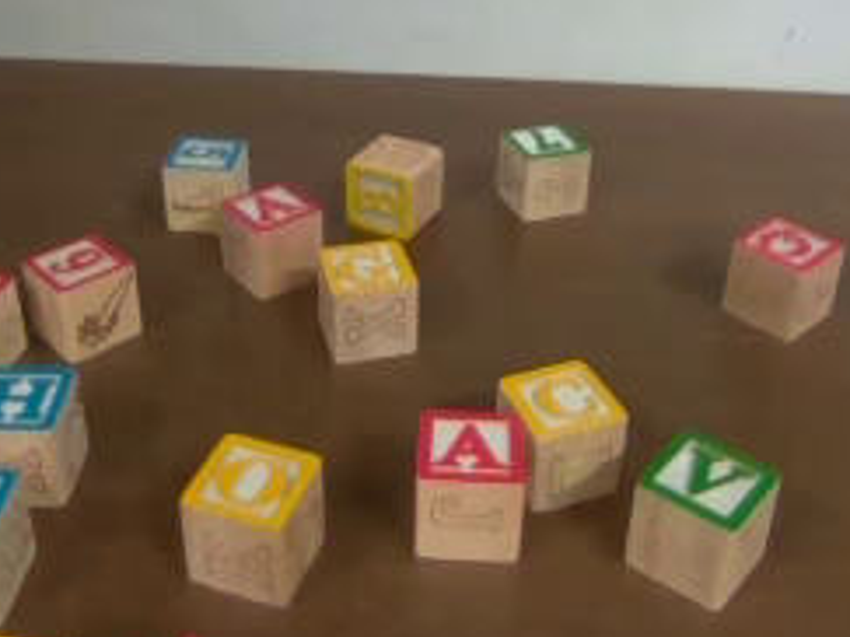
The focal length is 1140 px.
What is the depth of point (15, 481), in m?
0.31
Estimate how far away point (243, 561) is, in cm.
30.7
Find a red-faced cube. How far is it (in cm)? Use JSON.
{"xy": [85, 295], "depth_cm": 39.8}
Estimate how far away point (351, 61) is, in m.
0.63
